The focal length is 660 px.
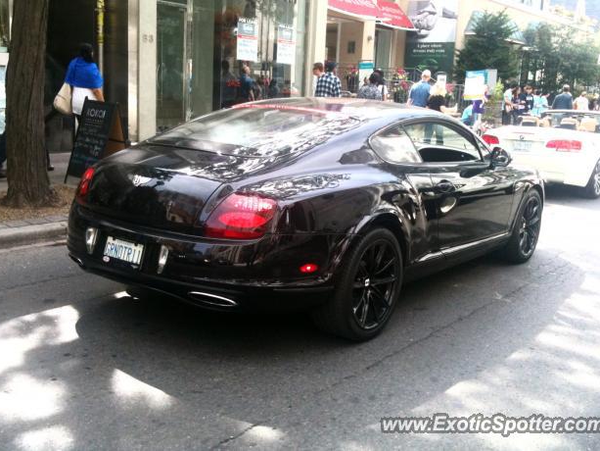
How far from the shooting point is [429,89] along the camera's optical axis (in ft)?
46.7

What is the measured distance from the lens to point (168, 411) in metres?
3.32

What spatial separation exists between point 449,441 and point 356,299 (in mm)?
1233

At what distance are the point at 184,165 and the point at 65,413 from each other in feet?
5.15

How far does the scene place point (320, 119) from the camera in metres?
4.76

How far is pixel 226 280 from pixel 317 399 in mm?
805

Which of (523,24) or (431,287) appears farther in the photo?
(523,24)

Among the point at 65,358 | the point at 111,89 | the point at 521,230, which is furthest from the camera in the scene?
the point at 111,89

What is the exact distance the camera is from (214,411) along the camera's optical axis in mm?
3341

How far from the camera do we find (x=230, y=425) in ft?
10.6

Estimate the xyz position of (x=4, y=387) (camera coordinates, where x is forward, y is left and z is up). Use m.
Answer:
(3.50, 1.55, -0.85)

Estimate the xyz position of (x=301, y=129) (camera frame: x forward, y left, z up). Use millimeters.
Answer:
(4562, -13, 656)

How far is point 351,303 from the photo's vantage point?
413 centimetres

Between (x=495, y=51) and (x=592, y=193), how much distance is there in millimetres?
19365

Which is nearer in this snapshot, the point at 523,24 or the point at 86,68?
the point at 86,68

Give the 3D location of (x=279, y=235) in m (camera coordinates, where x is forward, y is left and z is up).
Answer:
(3.70, 0.11, -0.06)

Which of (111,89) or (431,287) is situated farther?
(111,89)

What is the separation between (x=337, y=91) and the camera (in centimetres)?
1249

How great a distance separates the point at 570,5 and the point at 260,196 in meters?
49.2

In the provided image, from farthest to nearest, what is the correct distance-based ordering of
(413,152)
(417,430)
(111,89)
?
(111,89) → (413,152) → (417,430)

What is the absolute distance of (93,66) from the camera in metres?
9.30

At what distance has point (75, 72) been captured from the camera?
9.32 metres

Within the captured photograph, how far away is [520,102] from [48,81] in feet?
55.6
